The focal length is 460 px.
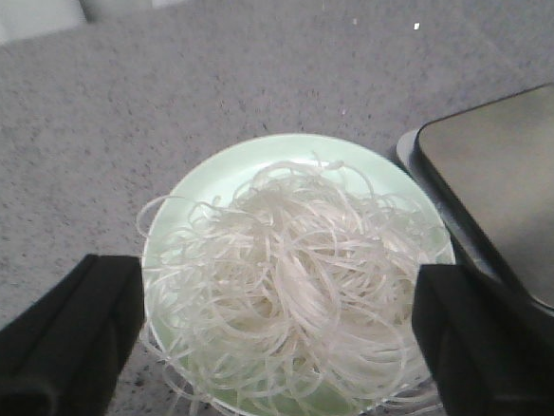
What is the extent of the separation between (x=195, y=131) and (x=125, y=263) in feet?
0.875

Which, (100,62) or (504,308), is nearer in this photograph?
(504,308)

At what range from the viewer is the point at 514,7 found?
1.420ft

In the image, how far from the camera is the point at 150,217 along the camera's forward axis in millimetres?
317

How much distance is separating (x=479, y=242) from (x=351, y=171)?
0.096 metres

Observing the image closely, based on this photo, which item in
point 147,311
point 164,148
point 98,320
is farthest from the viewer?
point 164,148

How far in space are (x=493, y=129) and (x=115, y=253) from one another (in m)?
0.260

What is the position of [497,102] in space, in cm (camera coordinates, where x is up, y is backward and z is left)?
(7.3, -31.9, -15.3)

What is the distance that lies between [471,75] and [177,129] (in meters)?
0.246

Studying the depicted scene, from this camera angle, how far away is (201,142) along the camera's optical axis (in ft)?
1.150

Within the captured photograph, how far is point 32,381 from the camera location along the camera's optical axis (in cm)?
7.0

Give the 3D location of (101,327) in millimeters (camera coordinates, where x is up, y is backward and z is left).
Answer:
(-20, -82, 30)

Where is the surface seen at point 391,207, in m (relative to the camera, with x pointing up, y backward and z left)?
(0.000, -0.308, -0.076)

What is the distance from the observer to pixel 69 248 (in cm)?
30.6

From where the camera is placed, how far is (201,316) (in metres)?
0.249

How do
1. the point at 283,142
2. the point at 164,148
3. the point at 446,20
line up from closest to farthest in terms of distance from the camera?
1. the point at 283,142
2. the point at 164,148
3. the point at 446,20

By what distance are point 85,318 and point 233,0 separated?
16.73 inches

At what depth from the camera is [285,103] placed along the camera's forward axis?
37.1cm

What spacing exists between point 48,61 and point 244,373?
1.053ft

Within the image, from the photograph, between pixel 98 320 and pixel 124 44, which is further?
pixel 124 44

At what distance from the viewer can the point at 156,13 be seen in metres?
0.437

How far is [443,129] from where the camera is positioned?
0.305 metres

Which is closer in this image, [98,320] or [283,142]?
[98,320]
